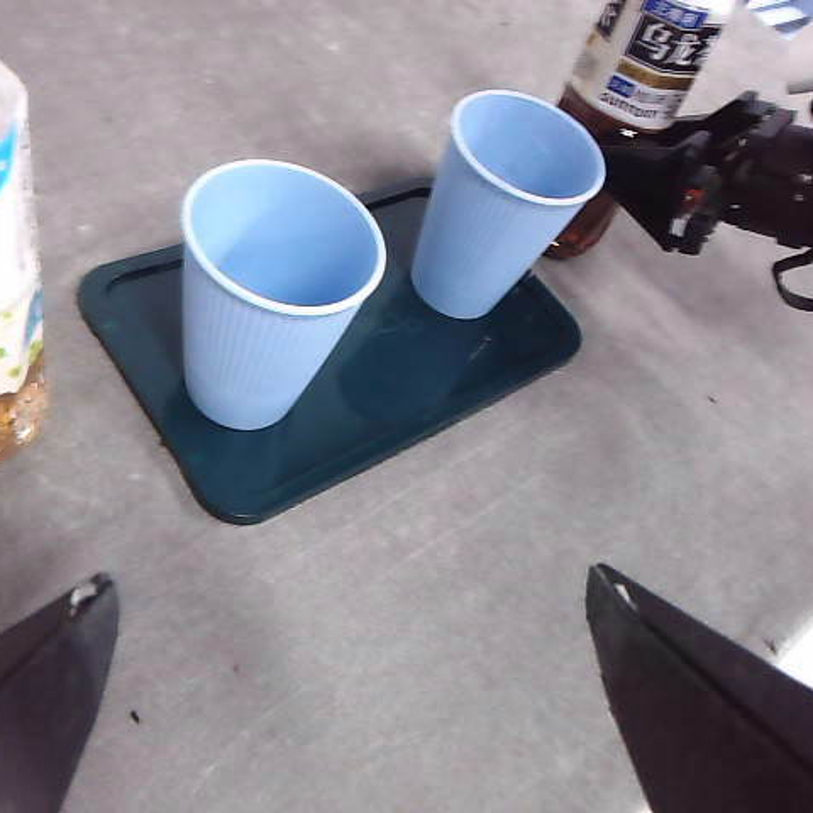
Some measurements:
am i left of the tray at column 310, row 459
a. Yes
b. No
b
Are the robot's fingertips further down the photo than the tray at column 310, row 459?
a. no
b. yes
b
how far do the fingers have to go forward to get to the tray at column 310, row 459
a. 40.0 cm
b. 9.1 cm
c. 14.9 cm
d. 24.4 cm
d
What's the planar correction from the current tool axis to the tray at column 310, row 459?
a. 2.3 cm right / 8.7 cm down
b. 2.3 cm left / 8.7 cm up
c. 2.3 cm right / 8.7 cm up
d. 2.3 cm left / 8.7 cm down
d
